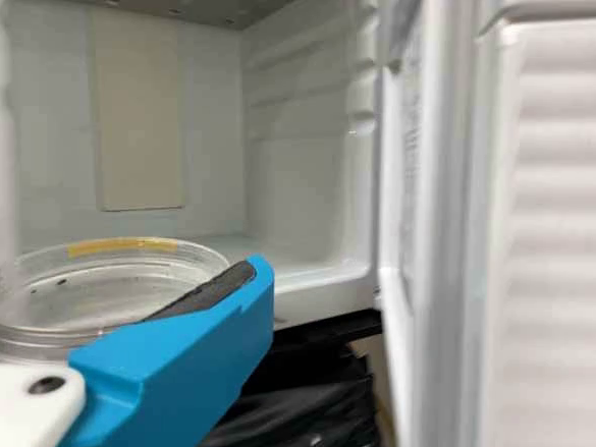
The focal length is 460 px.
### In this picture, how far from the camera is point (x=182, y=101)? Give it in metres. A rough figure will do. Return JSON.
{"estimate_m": 0.55}

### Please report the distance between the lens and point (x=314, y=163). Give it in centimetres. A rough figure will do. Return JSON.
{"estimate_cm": 46}

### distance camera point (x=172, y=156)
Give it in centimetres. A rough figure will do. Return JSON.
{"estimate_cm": 55}

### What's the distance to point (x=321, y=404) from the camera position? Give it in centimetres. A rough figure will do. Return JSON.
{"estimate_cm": 35}

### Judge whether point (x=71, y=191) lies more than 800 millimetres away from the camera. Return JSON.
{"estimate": false}

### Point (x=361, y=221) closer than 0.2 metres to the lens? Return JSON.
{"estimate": false}

